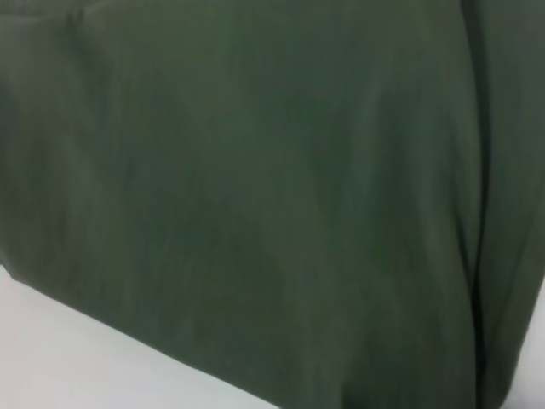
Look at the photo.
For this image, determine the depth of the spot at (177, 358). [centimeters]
28.4 cm or so.
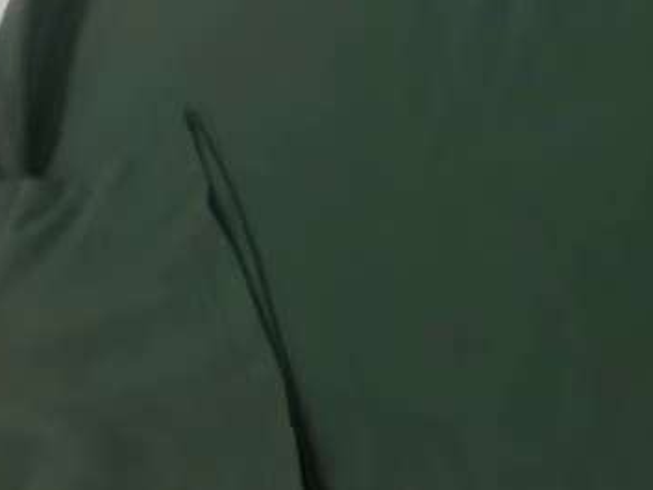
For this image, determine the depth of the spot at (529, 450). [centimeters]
31.2 cm or so.
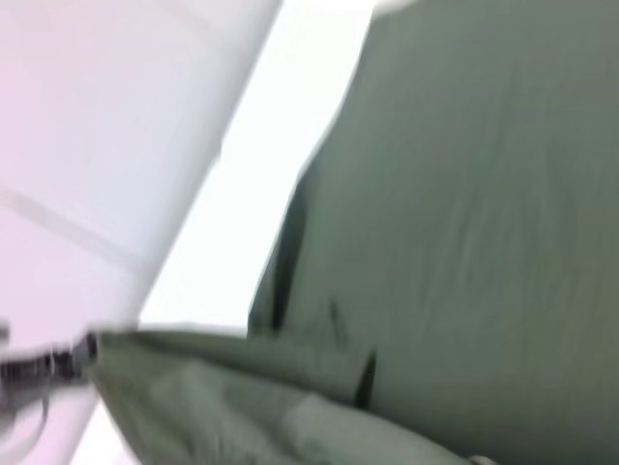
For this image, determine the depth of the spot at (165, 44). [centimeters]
101.6 cm or so.
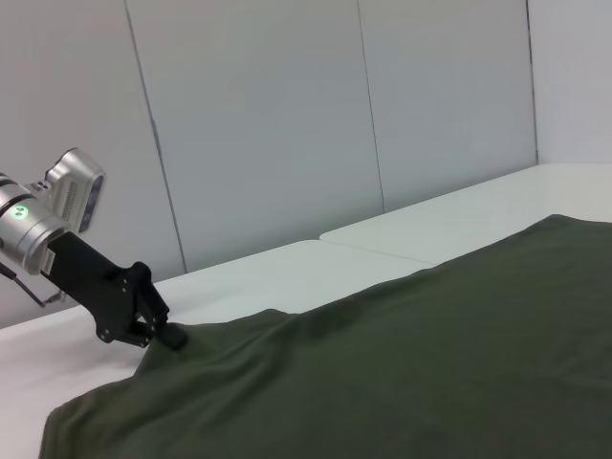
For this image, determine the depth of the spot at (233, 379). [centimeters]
48.0 cm or so.
